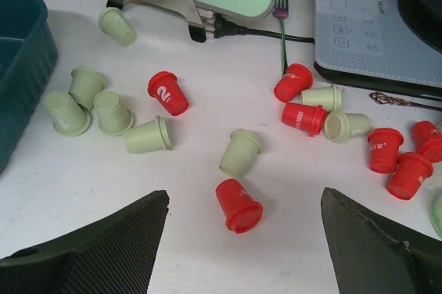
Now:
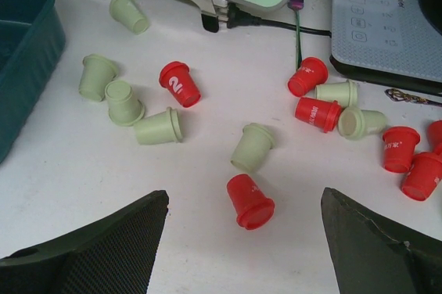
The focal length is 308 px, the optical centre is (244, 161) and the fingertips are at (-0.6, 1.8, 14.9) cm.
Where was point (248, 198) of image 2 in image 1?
[236, 202]
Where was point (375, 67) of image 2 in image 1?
[358, 72]
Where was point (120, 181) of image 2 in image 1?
[110, 190]
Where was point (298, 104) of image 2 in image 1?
[284, 109]
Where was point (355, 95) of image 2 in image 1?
[339, 99]
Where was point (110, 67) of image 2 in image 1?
[98, 79]
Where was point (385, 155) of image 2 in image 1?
[370, 156]
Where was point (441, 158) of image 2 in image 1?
[424, 157]
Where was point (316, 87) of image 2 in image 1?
[301, 93]
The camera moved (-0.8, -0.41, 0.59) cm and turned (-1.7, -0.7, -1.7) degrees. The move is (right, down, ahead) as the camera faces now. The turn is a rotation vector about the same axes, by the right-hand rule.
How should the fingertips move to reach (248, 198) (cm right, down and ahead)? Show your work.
Same point in image 1: (236, 202)
Lens distortion: small
Corrected for the turn = (236, 202) rotated by (1.7, 0.7, 1.7) degrees = (239, 193)
Disparity in x = 239 - 248 = -9 px, too small to triangulate
Depth by eye ≈ 26.4 cm
Right of the camera = (x - centre x) * depth / focal length = (248 - 244) * 26.4 / 308 = 0.3 cm
Down from the camera = (y - centre y) * depth / focal length = (198 - 161) * 26.4 / 308 = 3.2 cm
From the fingertips = (right, down, depth) - fingertips = (0.3, 3.2, 26.4) - (-0.6, 1.8, 14.9) = (0.9, 1.4, 11.5) cm
Would closing now pinch that exact spot? no
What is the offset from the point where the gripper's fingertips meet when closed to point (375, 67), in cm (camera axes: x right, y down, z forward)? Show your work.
Same point in image 1: (358, 72)
Lens distortion: small
Corrected for the turn = (358, 72) rotated by (1.7, 0.7, 1.7) degrees = (366, 65)
Disparity in x = 366 - 375 = -9 px, too small to triangulate
Depth by eye ≈ 33.4 cm
Right of the camera = (x - centre x) * depth / focal length = (375 - 244) * 33.4 / 308 = 14.2 cm
Down from the camera = (y - centre y) * depth / focal length = (67 - 161) * 33.4 / 308 = -10.2 cm
From the fingertips = (right, down, depth) - fingertips = (14.2, -10.2, 33.4) - (-0.6, 1.8, 14.9) = (14.8, -12.0, 18.5) cm
Would closing now pinch that exact spot? no
